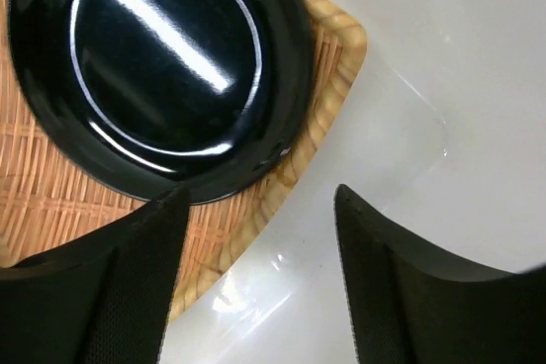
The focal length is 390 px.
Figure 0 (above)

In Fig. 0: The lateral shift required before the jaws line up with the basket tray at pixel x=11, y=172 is 139 mm to the left.
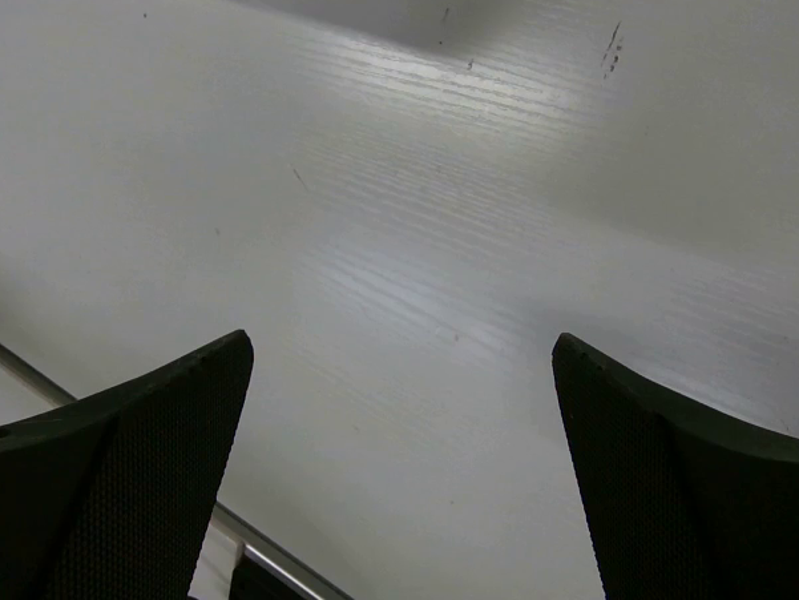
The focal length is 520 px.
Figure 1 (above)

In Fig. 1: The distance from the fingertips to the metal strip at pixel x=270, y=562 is 290 mm.
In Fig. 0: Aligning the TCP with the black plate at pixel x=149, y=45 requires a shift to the left.
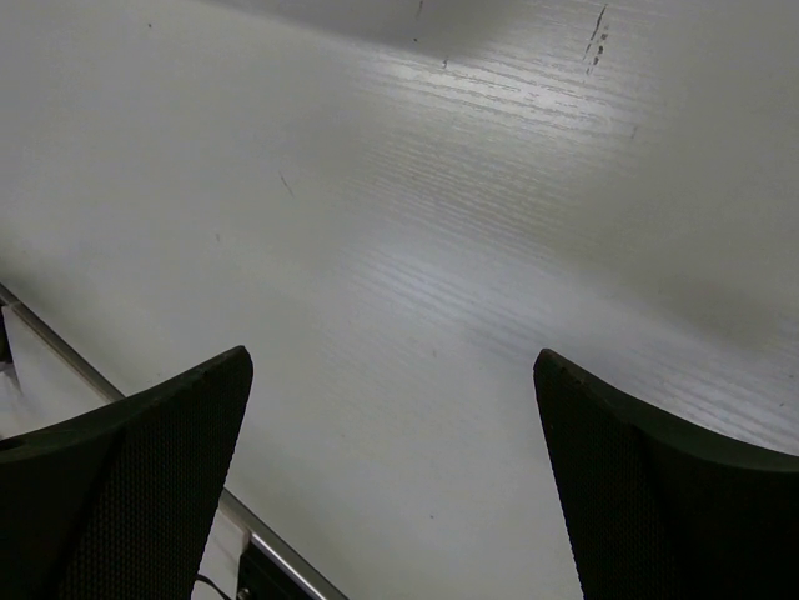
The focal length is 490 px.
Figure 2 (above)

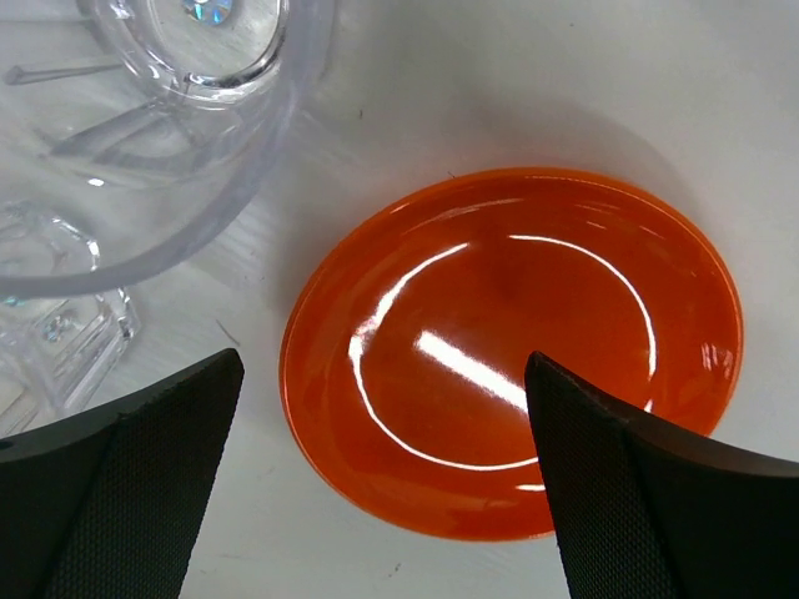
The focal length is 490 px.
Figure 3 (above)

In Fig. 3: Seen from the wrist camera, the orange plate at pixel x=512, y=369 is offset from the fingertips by 47 mm to the right.
